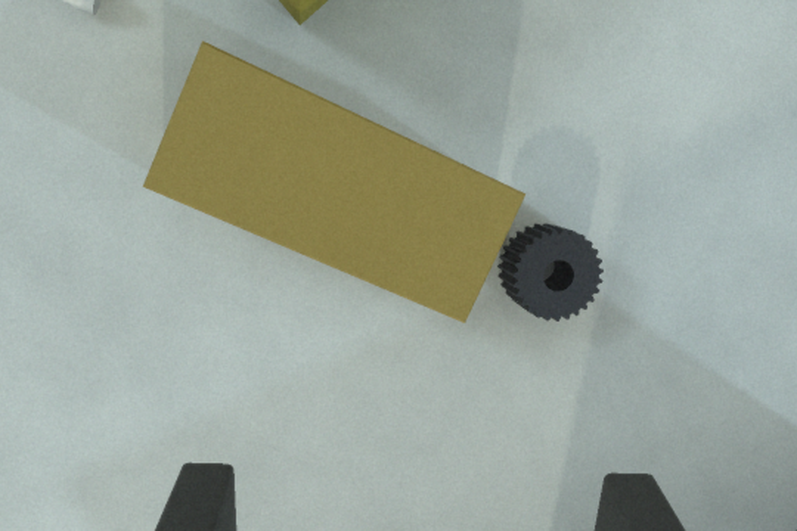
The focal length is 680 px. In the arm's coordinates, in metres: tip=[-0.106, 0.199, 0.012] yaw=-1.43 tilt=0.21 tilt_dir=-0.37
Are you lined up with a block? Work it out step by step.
Block: at (331, 185)
Spot straight below the gripper: (366, 350)
Offset right in the picture ≈ -0.013 m
Offset up in the picture ≈ 0.050 m
Picture right, in the arm's axes = (cos(yaw), sin(yaw)) = (cos(-1.43), sin(-1.43)) = (0.140, -0.990)
Picture up, in the arm's axes = (-sin(yaw), cos(yaw)) = (0.990, 0.140)
Move = offset right × picture right + offset up × picture up = -0.013 × (0.140, -0.990) + 0.050 × (0.990, 0.140) = (0.048, 0.020) m
Target = tip + move = (-0.106, 0.199) + (0.048, 0.020) = (-0.058, 0.219) m
Length of the move = √(0.048² + 0.020²) = 0.052 m
Lined up (within 0.02 m)? 0.052 ≥ 0.02, so no
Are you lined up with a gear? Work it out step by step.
Gear: at (566, 275)
Spot straight below the gripper: (366, 350)
Offset right in the picture ≈ 0.057 m
Offset up in the picture ≈ 0.026 m
Picture right, in the arm's axes = (cos(yaw), sin(yaw)) = (cos(-1.43), sin(-1.43)) = (0.140, -0.990)
Picture up, in the arm's axes = (-sin(yaw), cos(yaw)) = (0.990, 0.140)
Move = offset right × picture right + offset up × picture up = 0.057 × (0.140, -0.990) + 0.026 × (0.990, 0.140) = (0.034, -0.053) m
Target = tip + move = (-0.106, 0.199) + (0.034, -0.053) = (-0.072, 0.146) m
Length of the move = √(0.034² + (-0.053)²) = 0.063 m
Lined up (within 0.02 m)? 0.063 ≥ 0.02, so no
